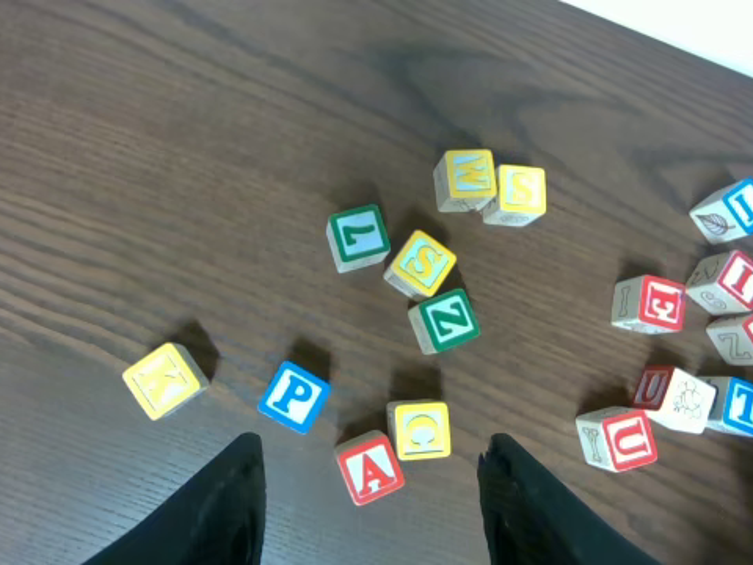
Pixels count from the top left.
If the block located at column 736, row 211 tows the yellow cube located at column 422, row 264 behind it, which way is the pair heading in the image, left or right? right
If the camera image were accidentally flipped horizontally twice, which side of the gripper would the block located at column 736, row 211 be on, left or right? right
